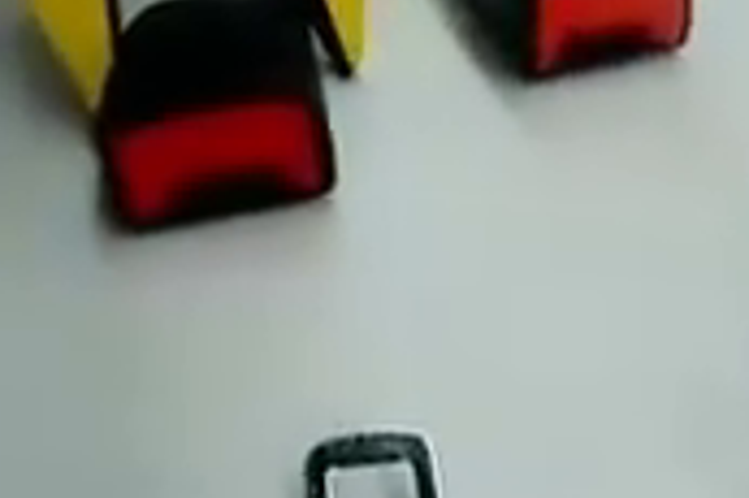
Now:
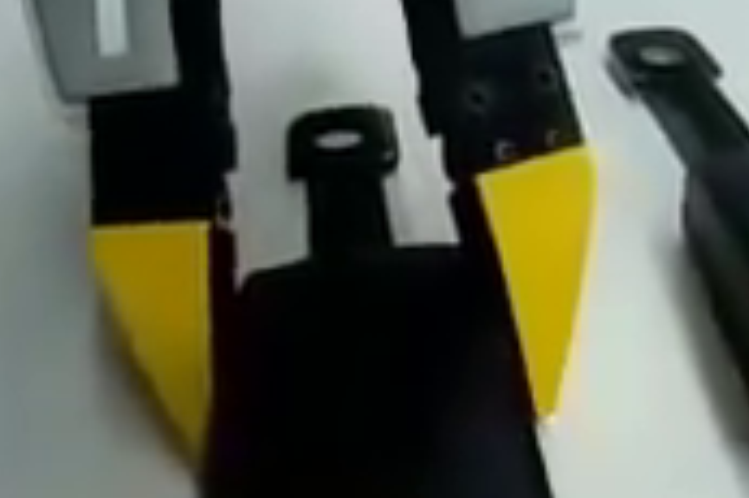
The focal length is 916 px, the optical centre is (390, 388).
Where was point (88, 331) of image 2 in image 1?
[8, 77]
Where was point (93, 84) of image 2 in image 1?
out of view
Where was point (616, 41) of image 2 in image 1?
out of view
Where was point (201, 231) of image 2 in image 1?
out of view
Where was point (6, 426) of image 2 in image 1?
out of view
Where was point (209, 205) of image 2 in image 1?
out of view
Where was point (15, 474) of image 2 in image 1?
out of view
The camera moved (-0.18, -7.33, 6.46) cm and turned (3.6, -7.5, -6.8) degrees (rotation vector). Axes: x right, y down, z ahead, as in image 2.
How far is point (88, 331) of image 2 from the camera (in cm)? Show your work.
Match in image 1: (8, 77)
Lens distortion: too large to triangulate
Estimated depth ≈ 20.4 cm
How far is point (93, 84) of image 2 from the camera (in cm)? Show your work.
Match in image 1: out of view, so can't triangulate
Estimated depth ≈ 14.6 cm
